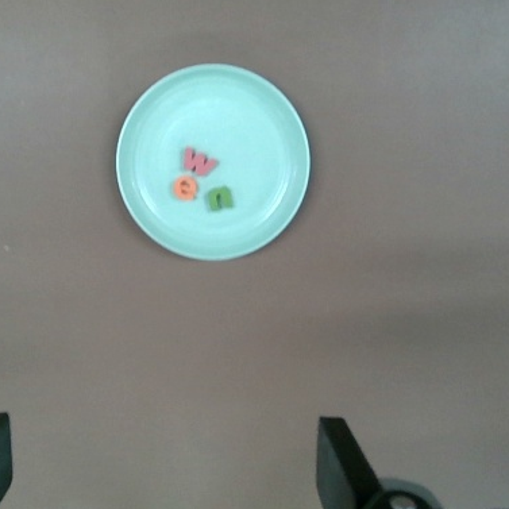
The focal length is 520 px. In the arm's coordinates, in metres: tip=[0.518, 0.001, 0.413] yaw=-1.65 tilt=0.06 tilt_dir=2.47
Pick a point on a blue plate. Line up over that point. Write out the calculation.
Blue plate: at (213, 155)
Going straight down, the gripper lands at: (202, 231)
Error right in the picture ≈ 0.014 m
Error up in the picture ≈ 0.080 m
Picture right, in the arm's axes = (cos(yaw), sin(yaw)) = (cos(-1.65), sin(-1.65)) = (-0.079, -0.997)
Picture up, in the arm's axes = (-sin(yaw), cos(yaw)) = (0.997, -0.079)
Move = error right · picture right + error up · picture up = 0.014 · (-0.079, -0.997) + 0.080 · (0.997, -0.079) = (0.079, -0.020) m
Target = tip + move = (0.518, 0.001) + (0.079, -0.020) = (0.597, -0.019) m
Length of the move = √(0.079² + (-0.020)²) = 0.081 m
Lined up to begin with (within 0.02 m)? 0.081 ≥ 0.02, so no
